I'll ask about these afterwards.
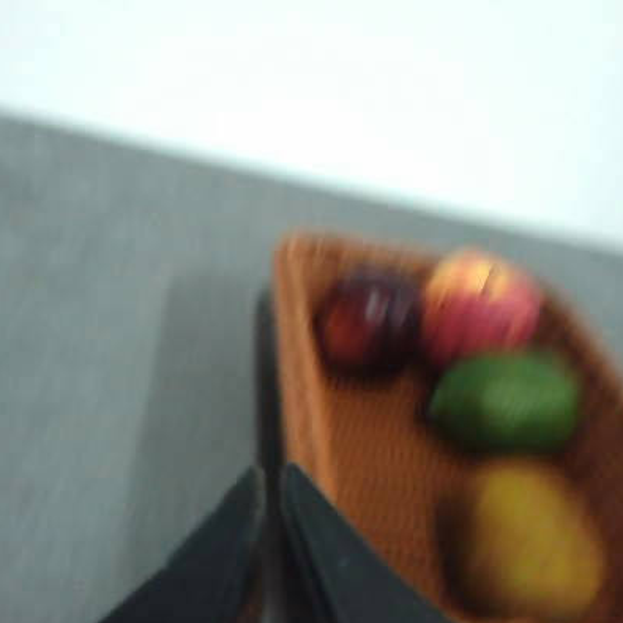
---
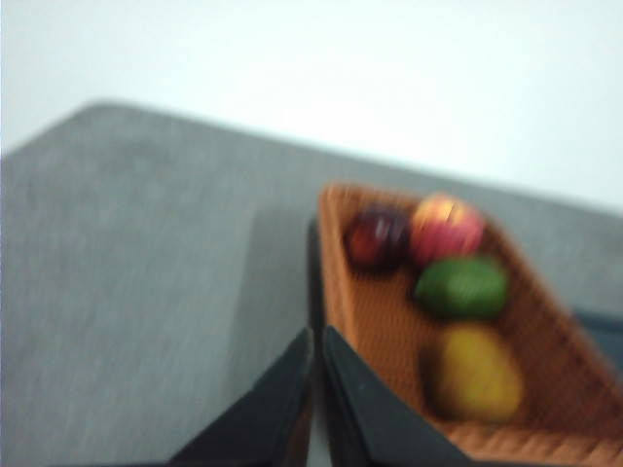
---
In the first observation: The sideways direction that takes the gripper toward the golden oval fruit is right.
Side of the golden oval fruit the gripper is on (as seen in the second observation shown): left
